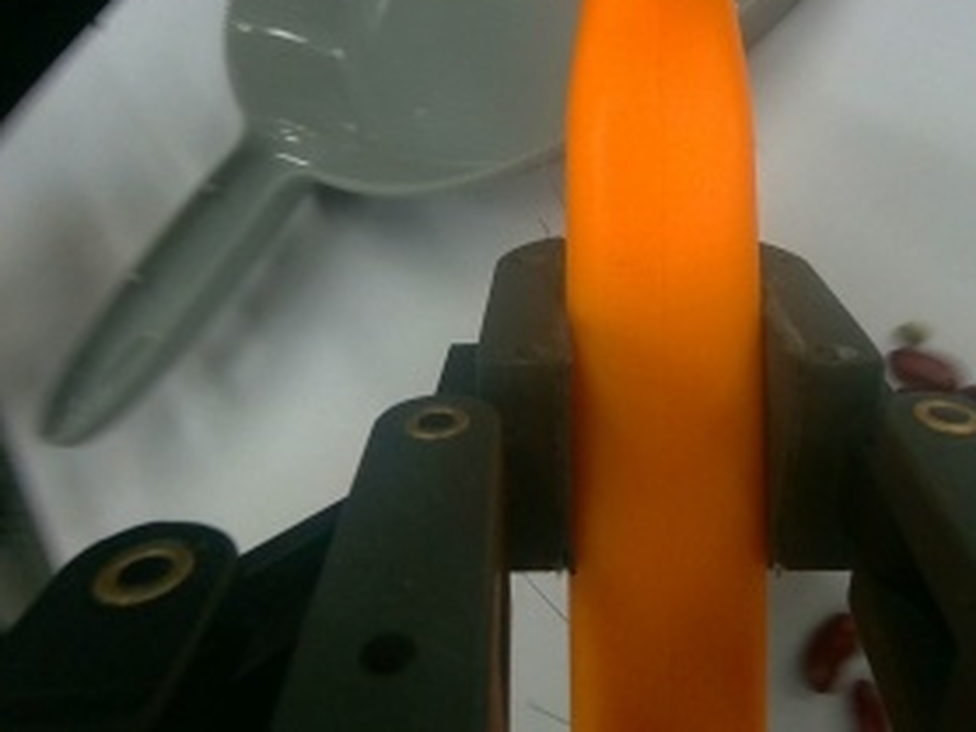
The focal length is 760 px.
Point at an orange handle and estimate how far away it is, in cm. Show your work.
Pixel: (659, 180)
Edge pixels: (571, 312), (757, 311)
Size in the image = sqrt((757 - 571)^2 + (312 - 311)^2) = 186 px
Real size ≈ 1.8 cm
Distance = focal length * real size / size in the image = 760 * 1.8 / 186 = 7.4 cm
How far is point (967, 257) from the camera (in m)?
0.164
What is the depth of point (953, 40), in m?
0.179
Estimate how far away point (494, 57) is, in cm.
23.2
